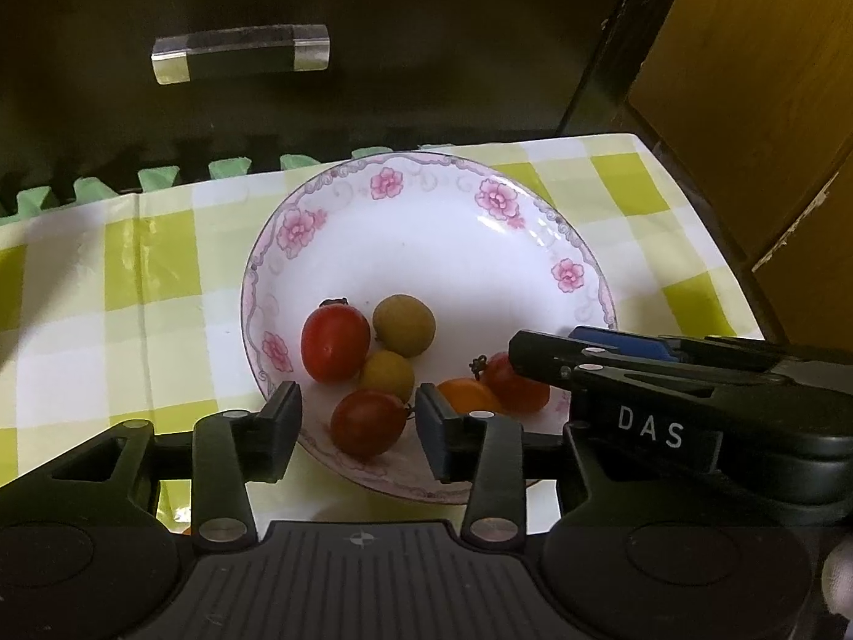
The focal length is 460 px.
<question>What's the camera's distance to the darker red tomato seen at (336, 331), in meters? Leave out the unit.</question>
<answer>0.192</answer>
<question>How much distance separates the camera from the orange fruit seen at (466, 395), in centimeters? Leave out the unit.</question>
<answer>18.0</answer>
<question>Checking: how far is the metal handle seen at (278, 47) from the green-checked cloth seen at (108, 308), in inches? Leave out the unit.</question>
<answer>6.3</answer>
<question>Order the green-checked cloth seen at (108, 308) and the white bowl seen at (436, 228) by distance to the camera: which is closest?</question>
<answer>green-checked cloth</answer>
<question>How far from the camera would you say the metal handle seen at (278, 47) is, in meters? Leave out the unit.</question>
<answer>0.201</answer>
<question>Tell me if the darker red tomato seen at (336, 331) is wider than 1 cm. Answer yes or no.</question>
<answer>yes</answer>
